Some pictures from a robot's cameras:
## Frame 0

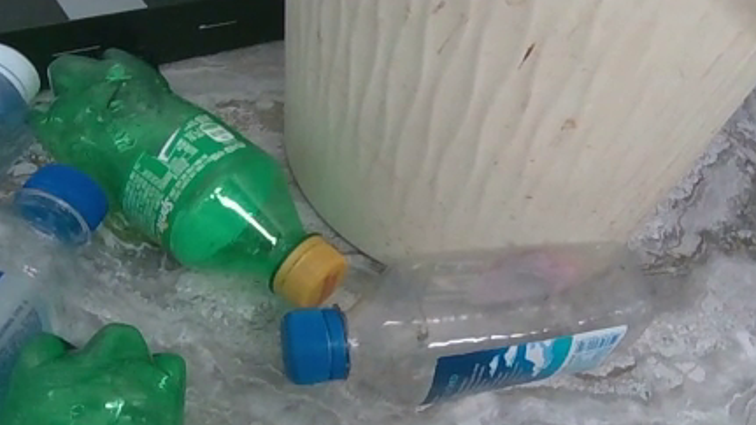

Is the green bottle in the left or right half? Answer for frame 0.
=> Left.
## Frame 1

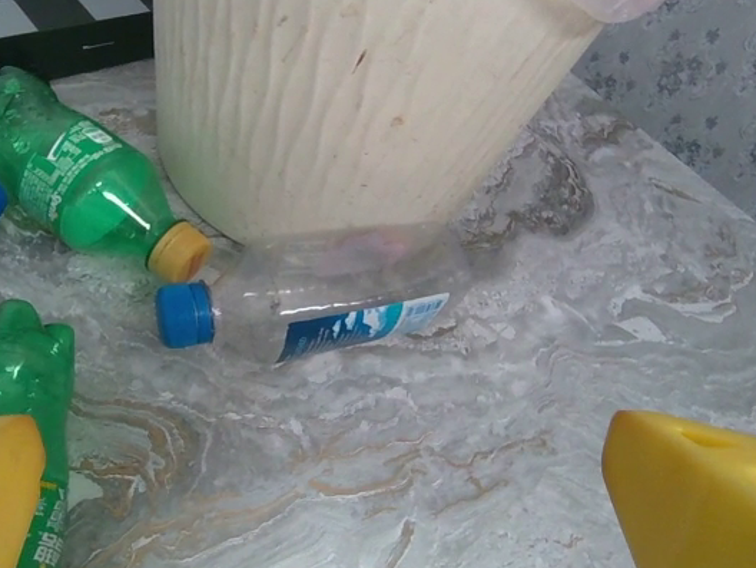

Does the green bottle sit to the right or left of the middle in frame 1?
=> Left.
